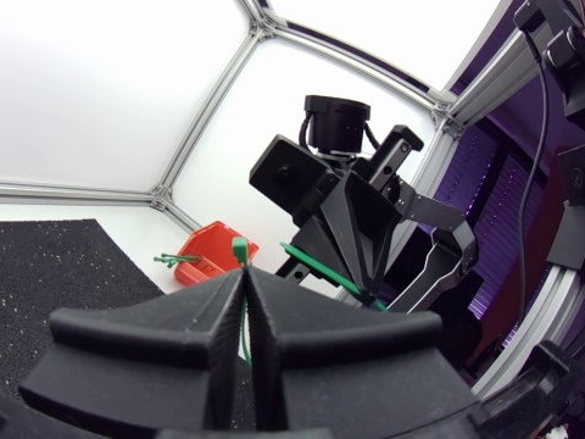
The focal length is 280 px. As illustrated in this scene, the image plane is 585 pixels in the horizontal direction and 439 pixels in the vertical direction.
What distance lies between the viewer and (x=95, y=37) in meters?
0.375

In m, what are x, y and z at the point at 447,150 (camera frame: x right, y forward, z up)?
(0.479, 0.726, 0.193)

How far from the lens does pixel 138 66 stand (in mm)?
536

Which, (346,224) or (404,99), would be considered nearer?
(346,224)

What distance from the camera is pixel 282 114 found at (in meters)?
0.845

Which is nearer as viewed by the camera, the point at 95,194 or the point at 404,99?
the point at 95,194

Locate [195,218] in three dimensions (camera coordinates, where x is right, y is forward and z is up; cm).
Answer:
(-33.4, 91.6, 0.0)

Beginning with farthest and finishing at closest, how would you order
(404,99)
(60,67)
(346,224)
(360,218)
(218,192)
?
(218,192)
(404,99)
(60,67)
(360,218)
(346,224)

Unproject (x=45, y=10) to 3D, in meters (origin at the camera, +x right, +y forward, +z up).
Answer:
(-0.427, 0.231, 0.380)

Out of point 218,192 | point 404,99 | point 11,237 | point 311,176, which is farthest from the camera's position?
point 218,192

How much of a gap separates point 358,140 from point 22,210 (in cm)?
64.5

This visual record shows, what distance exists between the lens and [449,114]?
0.677m

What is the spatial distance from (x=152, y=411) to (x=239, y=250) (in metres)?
0.088

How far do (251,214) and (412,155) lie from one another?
0.543 metres

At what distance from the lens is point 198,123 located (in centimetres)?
86.7

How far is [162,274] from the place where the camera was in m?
0.577

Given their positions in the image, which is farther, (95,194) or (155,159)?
(155,159)

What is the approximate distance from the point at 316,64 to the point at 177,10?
0.478 metres

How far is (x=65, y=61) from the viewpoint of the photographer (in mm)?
348

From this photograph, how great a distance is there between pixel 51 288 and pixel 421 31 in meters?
0.911

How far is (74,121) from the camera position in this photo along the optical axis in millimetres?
463

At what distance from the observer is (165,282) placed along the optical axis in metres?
0.558

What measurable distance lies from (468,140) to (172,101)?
107.74 inches
